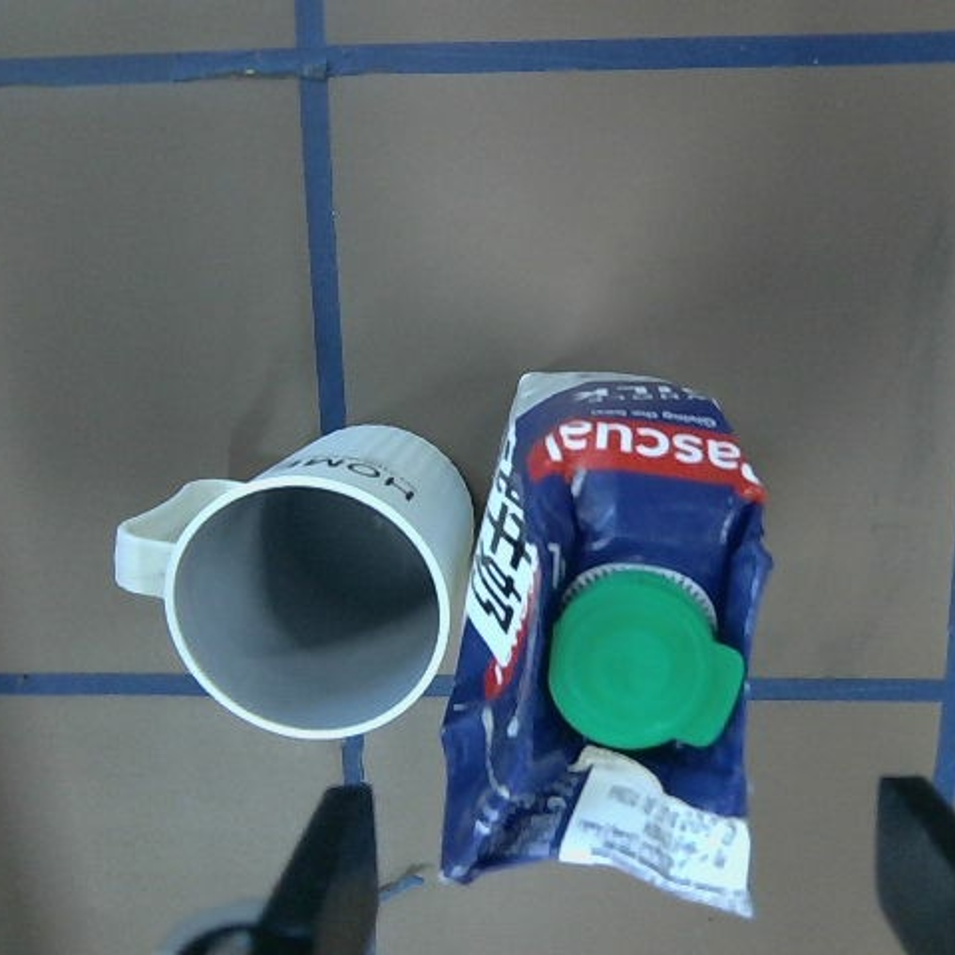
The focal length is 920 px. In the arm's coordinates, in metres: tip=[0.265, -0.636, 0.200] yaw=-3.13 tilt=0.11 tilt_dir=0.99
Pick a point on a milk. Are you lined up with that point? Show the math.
Milk: pixel (611, 657)
Where the gripper would land: (622, 789)
Offset right in the picture ≈ -0.002 m
Offset up in the picture ≈ 0.026 m
Picture right, in the arm's axes = (cos(yaw), sin(yaw)) = (cos(-3.13), sin(-3.13)) = (-1.000, -0.012)
Picture up, in the arm's axes = (-sin(yaw), cos(yaw)) = (0.012, -1.000)
Move = offset right * picture right + offset up * picture up = -0.002 * (-1.000, -0.012) + 0.026 * (0.012, -1.000) = (0.002, -0.026) m
Goal = tip + move = (0.265, -0.636) + (0.002, -0.026) = (0.267, -0.662) m
Length of the move = sqrt(0.002^2 + (-0.026)^2) = 0.026 m
Lined up (within 0.02 m)? 0.026 >= 0.02, so no
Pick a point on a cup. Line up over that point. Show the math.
Cup: pixel (311, 607)
Where the gripper would land: (622, 789)
Offset right in the picture ≈ -0.115 m
Offset up in the picture ≈ -0.022 m (as if seen from straight overhead; perspective puts the point's pixel above the landing spot)
Picture right, in the arm's axes = (cos(yaw), sin(yaw)) = (cos(-3.13), sin(-3.13)) = (-1.000, -0.012)
Picture up, in the arm's axes = (-sin(yaw), cos(yaw)) = (0.012, -1.000)
Move = offset right * picture right + offset up * picture up = -0.115 * (-1.000, -0.012) + (-0.022) * (0.012, -1.000) = (0.115, 0.023) m
Goal = tip + move = (0.265, -0.636) + (0.115, 0.023) = (0.380, -0.613) m
Length of the move = sqrt(0.115^2 + 0.023^2) = 0.117 m
Lined up before the move (within 0.02 m)? 0.117 >= 0.02, so no
